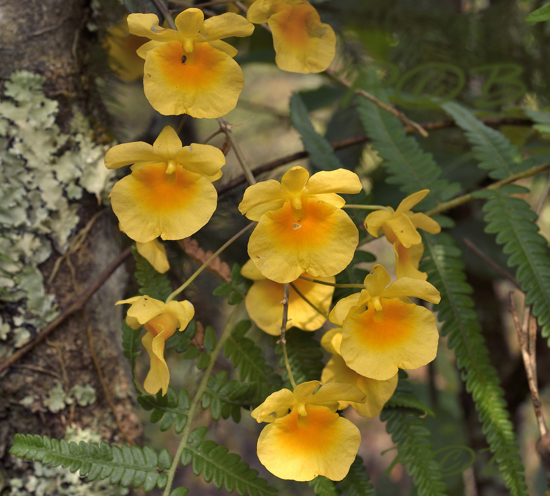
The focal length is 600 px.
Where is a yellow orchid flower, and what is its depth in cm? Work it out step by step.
Pixel: (191, 62)
Endpoints: (148, 14), (233, 108)
Size in the image = √((233 - 148)² + (108 - 14)²) = 127 px
True size ≈ 3.3 cm
Distance from the camera = focal length × true size / size in the image = 600 × 3.3 / 127 = 15.6 cm
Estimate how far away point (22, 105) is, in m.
0.183
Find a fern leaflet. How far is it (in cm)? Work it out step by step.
Pixel: (98, 460)
Endpoints: (13, 446), (166, 470)
Size in the image = √((166 - 13)² + (470 - 446)²) = 155 px
True size ≈ 4.3 cm
Distance from the camera = focal length × true size / size in the image = 600 × 4.3 / 155 = 16.6 cm
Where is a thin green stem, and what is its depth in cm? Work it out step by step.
Pixel: (284, 333)
Endpoints: (284, 283), (293, 388)
Size in the image = √((293 - 284)² + (388 - 283)²) = 105 px
True size ≈ 2.8 cm
Distance from the camera = focal length × true size / size in the image = 600 × 2.8 / 105 = 16.0 cm
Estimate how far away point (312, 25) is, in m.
0.175
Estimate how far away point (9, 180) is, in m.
0.185
